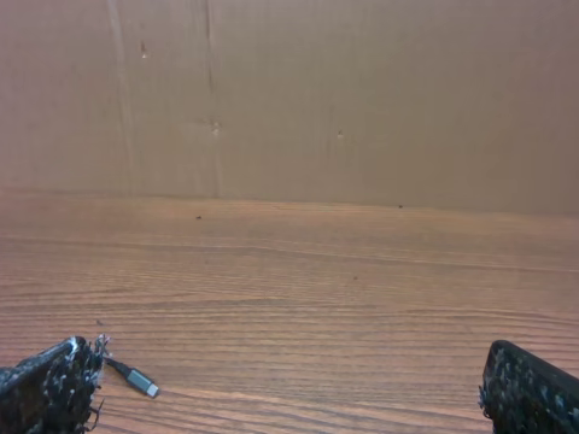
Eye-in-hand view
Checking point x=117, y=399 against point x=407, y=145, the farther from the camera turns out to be point x=407, y=145.
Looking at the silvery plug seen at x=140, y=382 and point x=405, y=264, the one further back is point x=405, y=264.
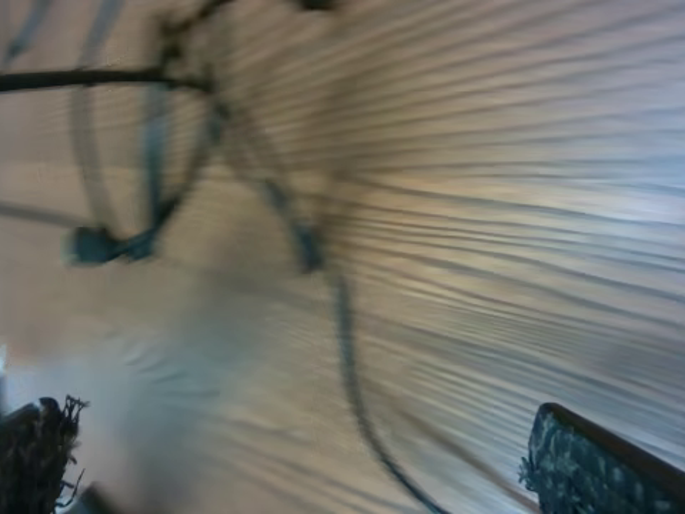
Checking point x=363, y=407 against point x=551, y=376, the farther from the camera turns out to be point x=363, y=407.
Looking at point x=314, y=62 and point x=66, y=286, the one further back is point x=66, y=286.
